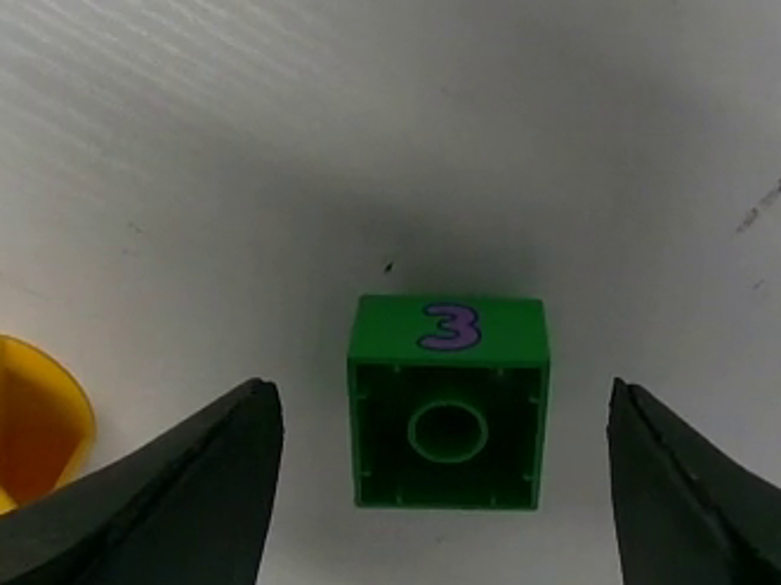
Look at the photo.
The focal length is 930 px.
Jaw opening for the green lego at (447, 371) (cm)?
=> 3.1 cm.
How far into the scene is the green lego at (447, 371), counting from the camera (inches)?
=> 5.9 in.
